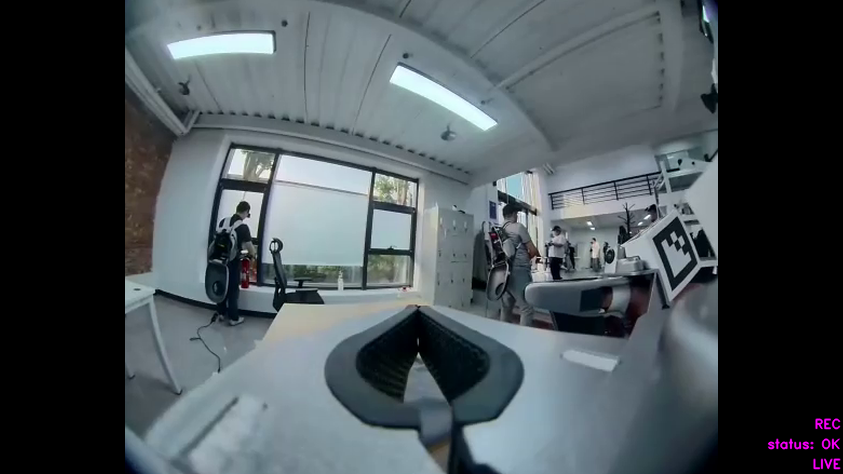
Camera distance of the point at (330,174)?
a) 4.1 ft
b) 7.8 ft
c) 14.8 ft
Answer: b
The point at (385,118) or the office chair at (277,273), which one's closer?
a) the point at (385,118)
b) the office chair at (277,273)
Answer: b
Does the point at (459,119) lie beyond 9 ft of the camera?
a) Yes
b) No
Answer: b
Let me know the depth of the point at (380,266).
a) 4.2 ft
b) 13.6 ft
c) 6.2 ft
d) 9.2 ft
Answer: d
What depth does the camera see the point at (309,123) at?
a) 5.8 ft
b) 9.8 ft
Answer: a
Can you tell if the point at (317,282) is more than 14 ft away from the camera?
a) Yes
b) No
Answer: b
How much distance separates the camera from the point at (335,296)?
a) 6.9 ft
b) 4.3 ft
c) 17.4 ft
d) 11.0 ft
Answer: a
